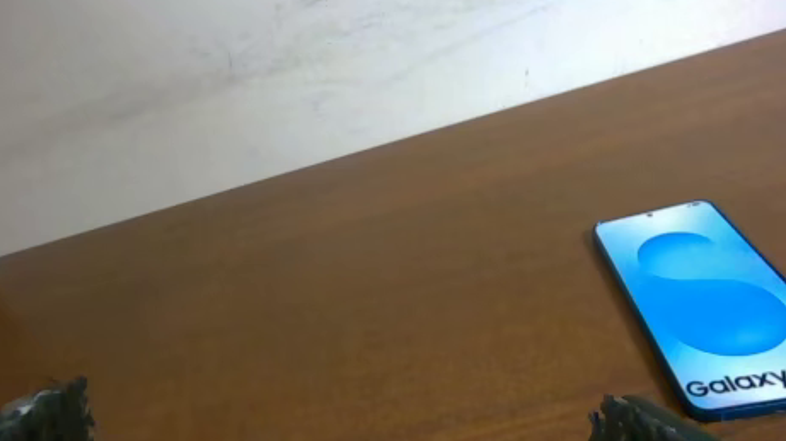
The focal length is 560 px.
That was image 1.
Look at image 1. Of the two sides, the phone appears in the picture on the right.
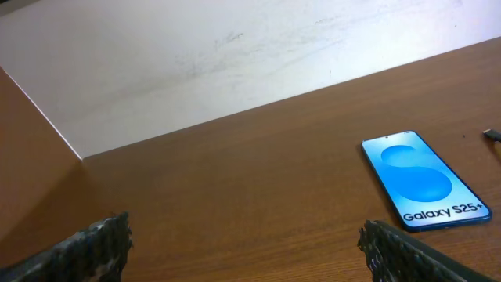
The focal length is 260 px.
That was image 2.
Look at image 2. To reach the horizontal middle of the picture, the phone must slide left.
